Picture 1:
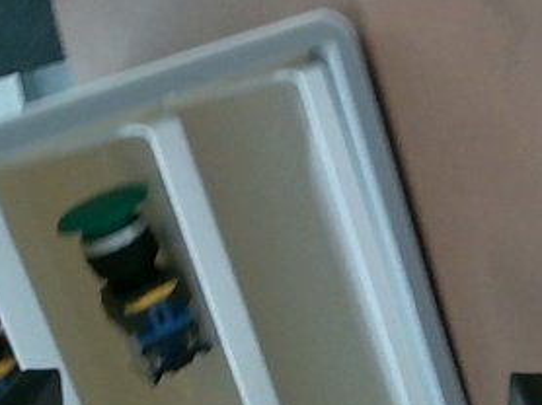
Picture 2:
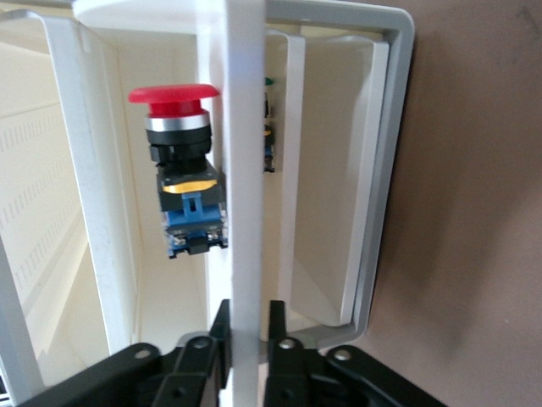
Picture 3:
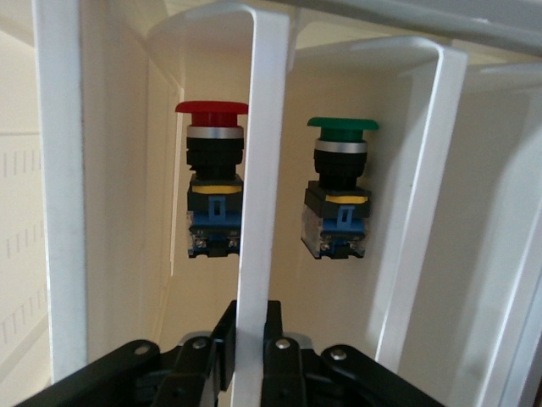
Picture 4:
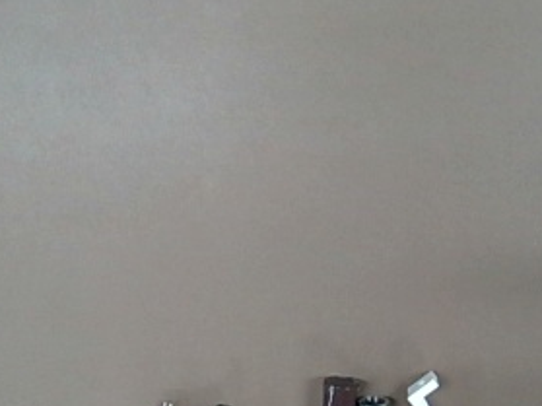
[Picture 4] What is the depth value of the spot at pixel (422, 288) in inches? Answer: About 23.1 in.
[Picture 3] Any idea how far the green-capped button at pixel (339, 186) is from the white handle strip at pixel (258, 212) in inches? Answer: Best guess: 3.0 in.
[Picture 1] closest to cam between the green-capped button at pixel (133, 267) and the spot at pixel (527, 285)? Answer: The spot at pixel (527, 285).
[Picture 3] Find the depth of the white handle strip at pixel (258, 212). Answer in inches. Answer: I'd say 4.7 in.
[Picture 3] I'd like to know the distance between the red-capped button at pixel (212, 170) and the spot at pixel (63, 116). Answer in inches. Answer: The distance is about 3.1 in.
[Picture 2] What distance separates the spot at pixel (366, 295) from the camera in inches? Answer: The spot at pixel (366, 295) sits about 11.9 in away.
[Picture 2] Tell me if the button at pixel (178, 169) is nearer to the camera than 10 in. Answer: Yes.
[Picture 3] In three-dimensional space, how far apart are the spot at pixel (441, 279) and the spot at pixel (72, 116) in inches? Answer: 8.6 in
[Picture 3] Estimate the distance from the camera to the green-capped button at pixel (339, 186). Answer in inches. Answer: It's 7.2 in away.
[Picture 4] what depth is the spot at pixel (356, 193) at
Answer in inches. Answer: Maybe 23.1 in.
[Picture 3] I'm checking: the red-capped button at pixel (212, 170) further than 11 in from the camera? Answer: No.
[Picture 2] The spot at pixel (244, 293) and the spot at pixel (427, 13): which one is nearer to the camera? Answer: The spot at pixel (244, 293), it seems.
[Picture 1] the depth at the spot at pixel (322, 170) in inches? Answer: 12.7 in.
